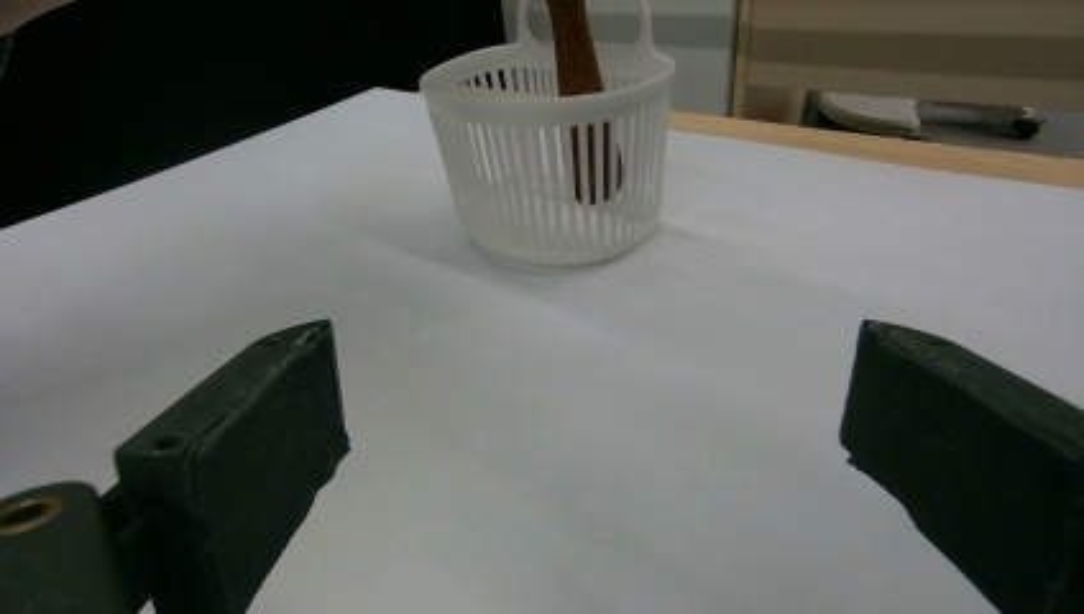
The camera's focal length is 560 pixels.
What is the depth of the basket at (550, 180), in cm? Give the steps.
Physical span ≈ 12.2 cm
Edge pixels: (435, 134), (665, 134)
Span in the image = 665 - 435 = 230 px
Distance from the camera = focal length · physical span / span in the image = 560 · 12.2 / 230 = 29.7 cm
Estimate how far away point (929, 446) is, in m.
0.079
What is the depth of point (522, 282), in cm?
30.7
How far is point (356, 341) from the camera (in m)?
0.281
